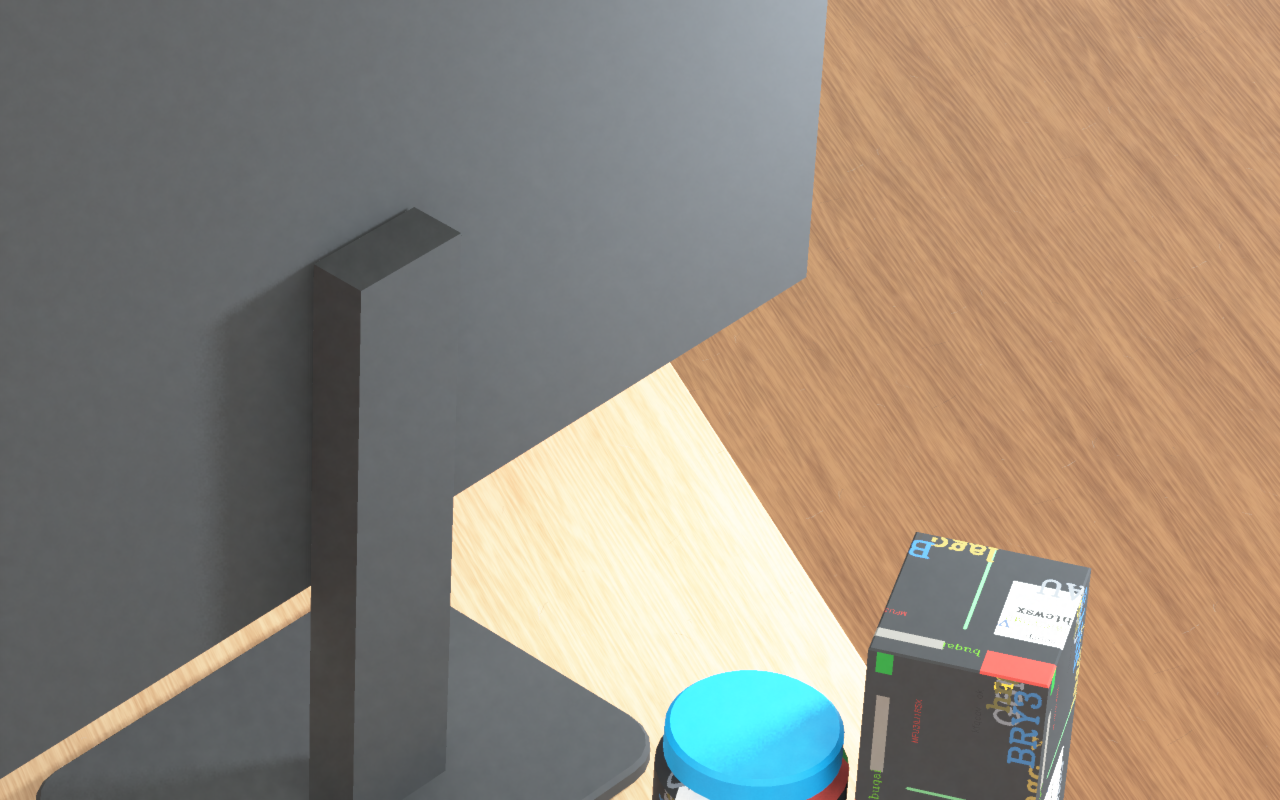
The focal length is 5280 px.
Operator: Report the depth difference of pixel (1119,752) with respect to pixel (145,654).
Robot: 155 centimeters
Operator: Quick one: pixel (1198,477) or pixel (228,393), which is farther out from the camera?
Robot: pixel (1198,477)
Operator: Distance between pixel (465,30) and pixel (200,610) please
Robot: 25 centimeters
